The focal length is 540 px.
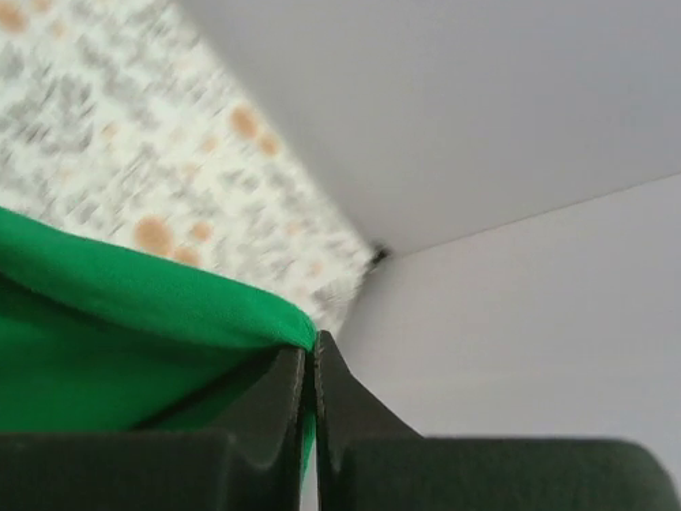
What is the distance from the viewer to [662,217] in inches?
21.35

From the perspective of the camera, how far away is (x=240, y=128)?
0.626 metres

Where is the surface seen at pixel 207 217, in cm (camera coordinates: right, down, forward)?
(-13.9, -4.0, 55.6)

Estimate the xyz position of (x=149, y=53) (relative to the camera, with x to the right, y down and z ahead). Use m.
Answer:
(-0.199, -0.210, 0.552)

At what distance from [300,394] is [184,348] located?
2.12 inches

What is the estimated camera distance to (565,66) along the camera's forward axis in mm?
535

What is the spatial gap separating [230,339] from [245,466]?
0.096 metres

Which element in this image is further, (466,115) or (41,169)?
(466,115)

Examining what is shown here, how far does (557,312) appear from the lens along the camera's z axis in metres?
0.532

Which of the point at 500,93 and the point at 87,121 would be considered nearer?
the point at 87,121

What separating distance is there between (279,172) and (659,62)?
15.90 inches

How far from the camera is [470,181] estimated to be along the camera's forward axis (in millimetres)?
666

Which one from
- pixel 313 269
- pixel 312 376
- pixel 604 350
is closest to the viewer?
pixel 312 376

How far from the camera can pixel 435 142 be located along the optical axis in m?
0.643

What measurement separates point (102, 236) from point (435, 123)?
1.251 ft

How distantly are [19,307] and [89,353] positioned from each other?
0.075ft

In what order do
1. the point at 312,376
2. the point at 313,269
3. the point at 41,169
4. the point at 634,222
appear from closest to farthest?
the point at 312,376 → the point at 41,169 → the point at 634,222 → the point at 313,269

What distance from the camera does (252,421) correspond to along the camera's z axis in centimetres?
8.3

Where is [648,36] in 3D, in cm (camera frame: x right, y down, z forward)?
(27.6, -19.6, 49.5)

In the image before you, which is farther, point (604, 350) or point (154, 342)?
point (604, 350)

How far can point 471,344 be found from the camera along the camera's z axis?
56.9 cm

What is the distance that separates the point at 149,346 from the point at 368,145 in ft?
1.861

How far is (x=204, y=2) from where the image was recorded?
61.4 centimetres
